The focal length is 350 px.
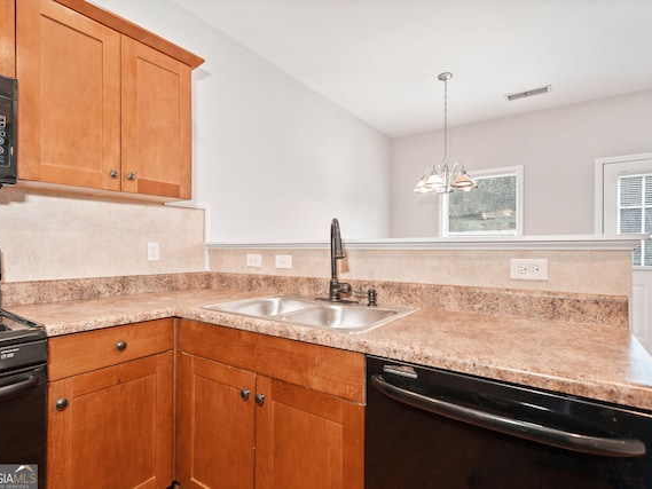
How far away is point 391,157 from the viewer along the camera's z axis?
530 cm

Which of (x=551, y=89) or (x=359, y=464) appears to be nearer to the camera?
(x=359, y=464)

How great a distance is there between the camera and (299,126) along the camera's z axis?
3.43 m

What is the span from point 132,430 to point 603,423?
1539 mm

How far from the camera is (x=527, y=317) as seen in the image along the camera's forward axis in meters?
1.28

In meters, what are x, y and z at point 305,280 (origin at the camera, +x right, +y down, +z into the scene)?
(-0.11, 0.19, 1.89)

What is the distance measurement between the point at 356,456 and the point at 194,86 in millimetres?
2351

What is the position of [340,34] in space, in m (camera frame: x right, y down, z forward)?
(0.12, -1.62, 2.69)

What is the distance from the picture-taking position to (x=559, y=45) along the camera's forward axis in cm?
279

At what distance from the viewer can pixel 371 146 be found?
4.79 meters

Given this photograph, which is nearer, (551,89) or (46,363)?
(46,363)

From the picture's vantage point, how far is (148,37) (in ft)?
5.56

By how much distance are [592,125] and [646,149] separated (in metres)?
0.56

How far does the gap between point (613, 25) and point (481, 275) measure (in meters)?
2.57

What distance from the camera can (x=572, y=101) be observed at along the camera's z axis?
3863 millimetres

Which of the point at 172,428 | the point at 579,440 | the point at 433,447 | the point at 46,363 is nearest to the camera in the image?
the point at 579,440

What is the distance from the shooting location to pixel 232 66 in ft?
8.77

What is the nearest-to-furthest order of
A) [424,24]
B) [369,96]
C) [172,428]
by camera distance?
[172,428], [424,24], [369,96]

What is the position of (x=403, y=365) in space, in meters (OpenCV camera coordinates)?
(0.21, 0.33, 0.94)

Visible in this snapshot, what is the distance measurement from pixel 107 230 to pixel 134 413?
0.97 m

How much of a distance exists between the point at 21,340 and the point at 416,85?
3654 mm

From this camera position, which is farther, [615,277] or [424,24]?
[424,24]

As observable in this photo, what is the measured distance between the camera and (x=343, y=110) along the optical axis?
4145 mm
